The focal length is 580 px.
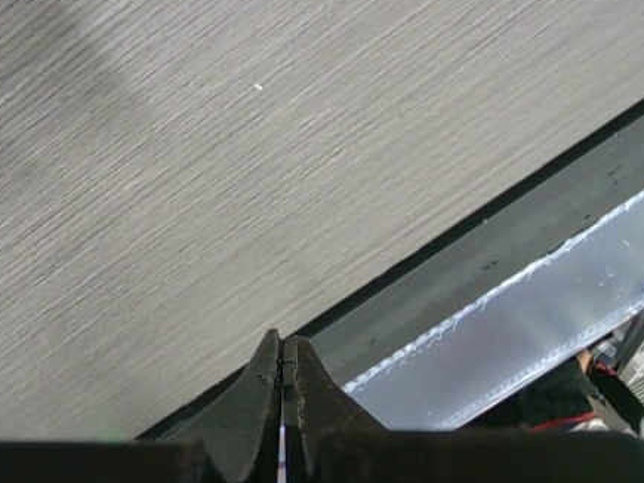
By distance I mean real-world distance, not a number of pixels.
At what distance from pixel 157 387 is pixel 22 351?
0.094 meters

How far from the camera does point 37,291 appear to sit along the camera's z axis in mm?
209

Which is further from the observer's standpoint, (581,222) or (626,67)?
(581,222)

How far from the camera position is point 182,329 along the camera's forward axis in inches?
11.03

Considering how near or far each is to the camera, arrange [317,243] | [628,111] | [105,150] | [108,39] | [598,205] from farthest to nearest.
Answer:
1. [598,205]
2. [628,111]
3. [317,243]
4. [105,150]
5. [108,39]

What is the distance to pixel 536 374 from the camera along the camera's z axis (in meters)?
0.813

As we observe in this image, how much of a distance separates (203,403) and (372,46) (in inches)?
9.83

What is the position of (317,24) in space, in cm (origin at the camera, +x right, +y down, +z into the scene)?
(-0.2, -6.7, 18.3)

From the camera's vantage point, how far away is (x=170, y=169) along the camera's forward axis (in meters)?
0.198

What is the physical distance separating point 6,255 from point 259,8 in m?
0.115

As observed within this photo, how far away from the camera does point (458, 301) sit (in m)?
0.427

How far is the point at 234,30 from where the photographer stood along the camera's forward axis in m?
0.170

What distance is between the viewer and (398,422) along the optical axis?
0.636 m

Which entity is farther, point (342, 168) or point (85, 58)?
point (342, 168)

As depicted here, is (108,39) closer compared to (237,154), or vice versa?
(108,39)

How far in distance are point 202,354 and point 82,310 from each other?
0.090 meters

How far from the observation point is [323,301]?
0.331 metres

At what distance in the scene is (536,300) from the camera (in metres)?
0.525

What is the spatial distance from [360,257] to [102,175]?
16.0 cm

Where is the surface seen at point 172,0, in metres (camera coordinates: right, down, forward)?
(-0.039, -0.063, 0.153)

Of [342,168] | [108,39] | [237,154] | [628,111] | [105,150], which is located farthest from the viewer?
[628,111]

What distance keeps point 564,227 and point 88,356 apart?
326 millimetres

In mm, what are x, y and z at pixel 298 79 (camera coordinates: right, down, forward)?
(-8, -54, 196)
